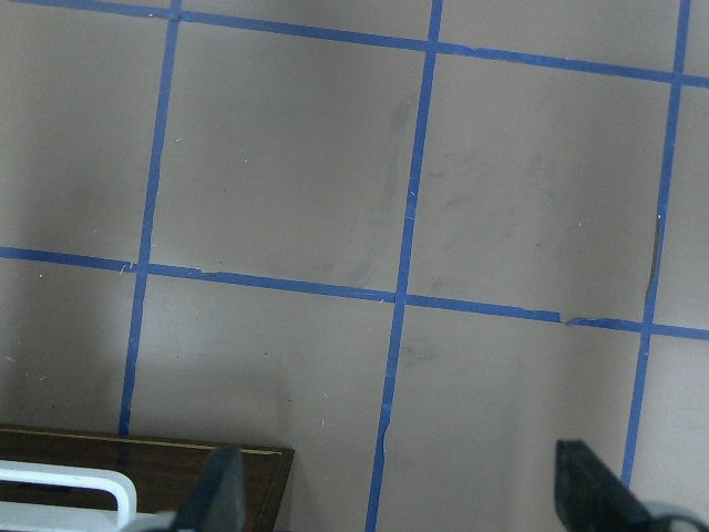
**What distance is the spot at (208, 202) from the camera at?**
19 inches from the camera.

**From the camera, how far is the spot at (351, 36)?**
Approximately 19 inches.

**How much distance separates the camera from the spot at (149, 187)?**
19 inches, roughly.

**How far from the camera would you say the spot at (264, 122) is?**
The camera is 19 inches from the spot at (264, 122).

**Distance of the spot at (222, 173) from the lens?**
It's 19 inches away.

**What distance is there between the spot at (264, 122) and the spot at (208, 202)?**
I get 4 inches.

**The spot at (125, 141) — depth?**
Somewhere near 19 inches.

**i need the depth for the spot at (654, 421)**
I'd say 19 inches.

